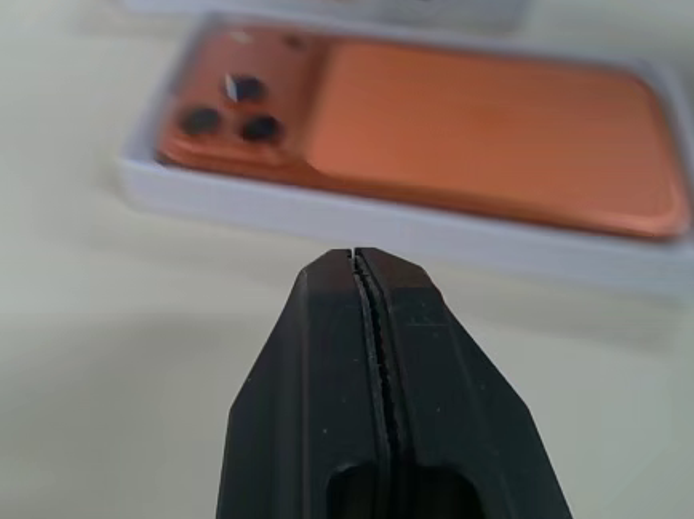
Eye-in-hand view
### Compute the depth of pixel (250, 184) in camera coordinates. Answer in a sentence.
I'd say 186 mm.

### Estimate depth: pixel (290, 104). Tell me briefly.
Roughly 201 mm.

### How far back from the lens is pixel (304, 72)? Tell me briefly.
Around 212 mm.

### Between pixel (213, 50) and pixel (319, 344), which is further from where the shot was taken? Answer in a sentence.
I think pixel (213, 50).

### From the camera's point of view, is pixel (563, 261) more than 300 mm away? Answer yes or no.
No

